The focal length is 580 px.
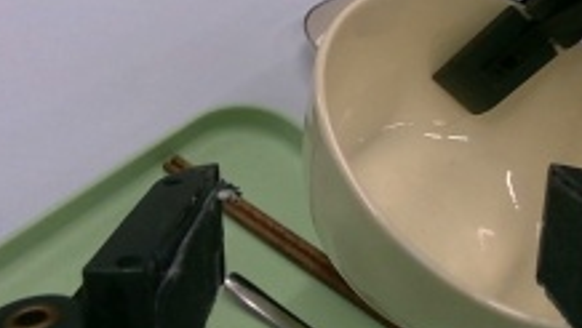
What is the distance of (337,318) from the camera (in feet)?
0.768

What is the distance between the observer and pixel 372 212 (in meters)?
0.135

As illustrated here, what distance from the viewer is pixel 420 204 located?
0.201 m

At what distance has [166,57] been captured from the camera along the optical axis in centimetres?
31.5

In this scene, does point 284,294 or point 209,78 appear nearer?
point 284,294

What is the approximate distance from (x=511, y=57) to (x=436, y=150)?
1.68 inches

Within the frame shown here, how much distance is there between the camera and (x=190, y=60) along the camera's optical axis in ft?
1.038

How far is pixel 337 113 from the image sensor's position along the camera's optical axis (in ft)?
0.631

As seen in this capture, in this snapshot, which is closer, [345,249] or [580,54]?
[345,249]

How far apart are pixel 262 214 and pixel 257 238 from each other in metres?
0.011

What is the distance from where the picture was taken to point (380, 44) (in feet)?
0.629

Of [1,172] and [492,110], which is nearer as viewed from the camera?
[492,110]

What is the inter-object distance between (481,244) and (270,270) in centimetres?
8.9

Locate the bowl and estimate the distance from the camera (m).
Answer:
(465, 193), 0.205 m

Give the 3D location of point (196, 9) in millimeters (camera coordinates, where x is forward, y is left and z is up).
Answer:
(342, 54, 90)

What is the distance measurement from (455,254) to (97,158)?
0.164m

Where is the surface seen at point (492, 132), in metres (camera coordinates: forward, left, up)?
(0.211, -0.075, 0.012)

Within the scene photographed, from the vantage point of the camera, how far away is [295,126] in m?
0.281
